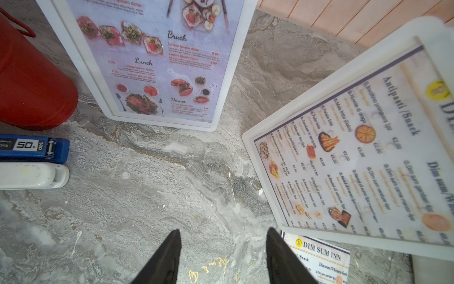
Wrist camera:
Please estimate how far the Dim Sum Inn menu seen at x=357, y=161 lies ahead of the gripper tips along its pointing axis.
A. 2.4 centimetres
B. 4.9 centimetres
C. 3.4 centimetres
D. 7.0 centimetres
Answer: D.
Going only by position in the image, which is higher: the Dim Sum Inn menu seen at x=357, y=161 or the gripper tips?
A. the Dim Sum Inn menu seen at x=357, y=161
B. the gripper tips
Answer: A.
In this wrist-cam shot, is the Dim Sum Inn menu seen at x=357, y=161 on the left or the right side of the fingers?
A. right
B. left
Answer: A.
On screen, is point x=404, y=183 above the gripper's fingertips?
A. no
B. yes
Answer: B.
